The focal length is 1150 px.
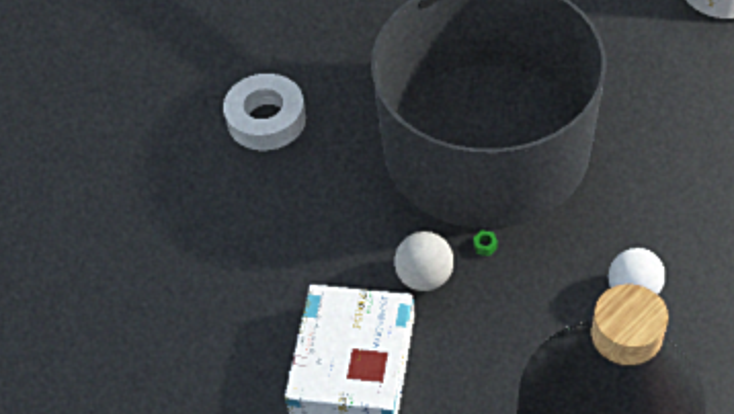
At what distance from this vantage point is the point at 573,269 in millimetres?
849

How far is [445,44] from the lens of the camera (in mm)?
943

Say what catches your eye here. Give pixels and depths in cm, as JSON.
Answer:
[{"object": "pot", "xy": [476, 83], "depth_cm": 95.8}, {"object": "ball", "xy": [636, 269], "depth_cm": 80.0}]

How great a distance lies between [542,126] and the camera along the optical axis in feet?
3.039

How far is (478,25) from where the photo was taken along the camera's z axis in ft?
3.064
